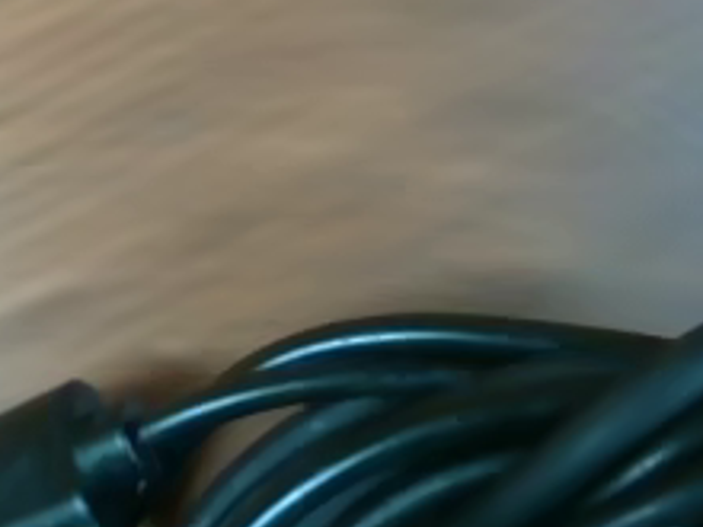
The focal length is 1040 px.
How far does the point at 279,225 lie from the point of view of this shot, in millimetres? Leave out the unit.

110

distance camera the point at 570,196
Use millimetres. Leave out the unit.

114

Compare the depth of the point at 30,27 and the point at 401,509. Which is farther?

point at 30,27

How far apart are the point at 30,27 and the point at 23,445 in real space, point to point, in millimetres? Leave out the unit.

44

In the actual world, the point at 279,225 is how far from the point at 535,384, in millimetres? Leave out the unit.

33

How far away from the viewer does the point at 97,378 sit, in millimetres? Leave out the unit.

105

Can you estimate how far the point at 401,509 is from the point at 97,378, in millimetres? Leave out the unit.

37

